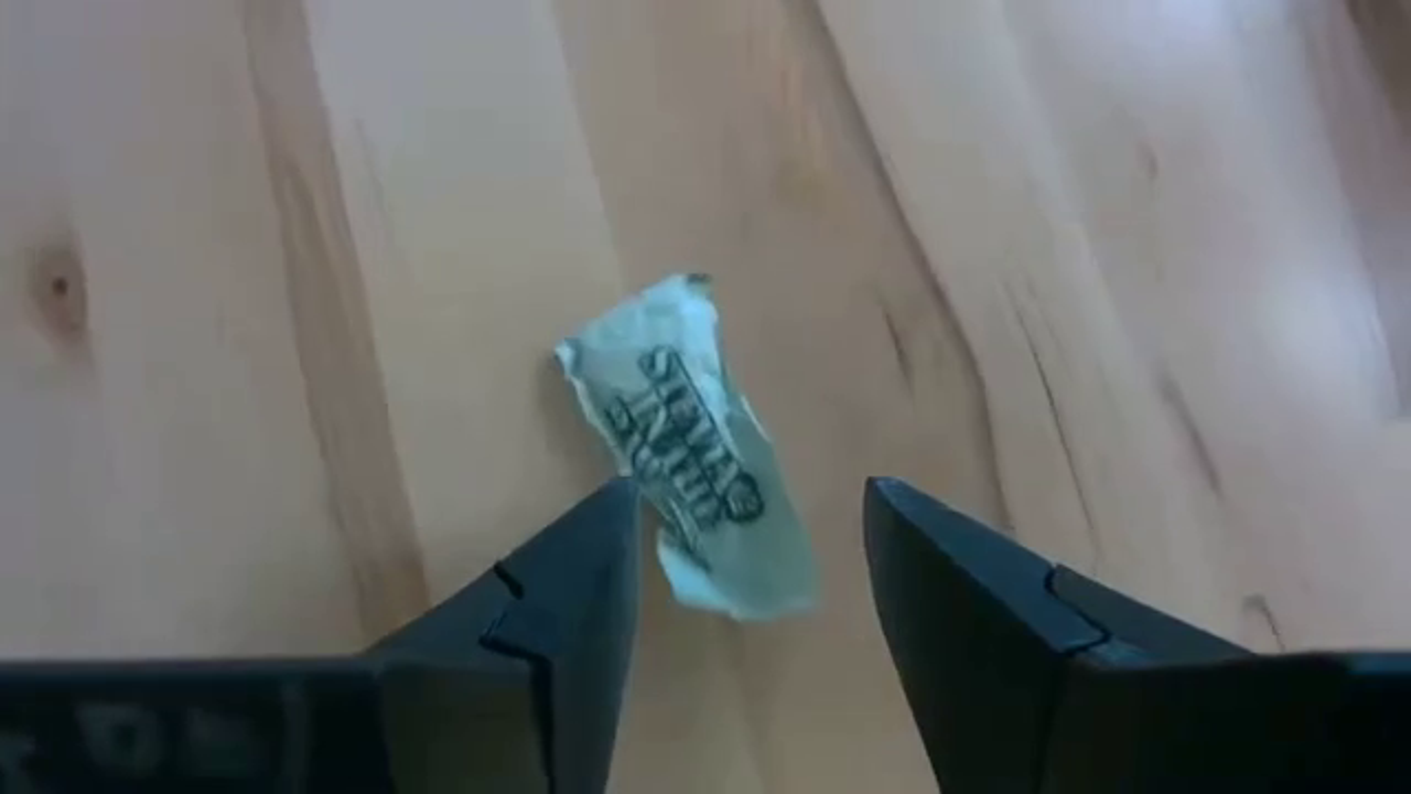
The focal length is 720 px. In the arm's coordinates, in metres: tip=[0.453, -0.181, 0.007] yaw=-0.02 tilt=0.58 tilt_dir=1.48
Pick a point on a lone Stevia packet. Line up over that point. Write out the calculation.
Lone Stevia packet: pixel (688, 448)
Where the gripper would land: (764, 518)
Error right in the picture ≈ -0.012 m
Error up in the picture ≈ 0.011 m
Picture right, in the arm's axes = (cos(yaw), sin(yaw)) = (cos(-0.02), sin(-0.02)) = (1.000, -0.020)
Picture up, in the arm's axes = (-sin(yaw), cos(yaw)) = (0.020, 1.000)
Move = error right * picture right + error up * picture up = -0.012 * (1.000, -0.020) + 0.011 * (0.020, 1.000) = (-0.012, 0.011) m
Target = tip + move = (0.453, -0.181) + (-0.012, 0.011) = (0.441, -0.170) m
Length of the move = sqrt((-0.012)^2 + 0.011^2) = 0.016 m
Lined up before the move (within 0.02 m)? 0.016 < 0.02, so yes
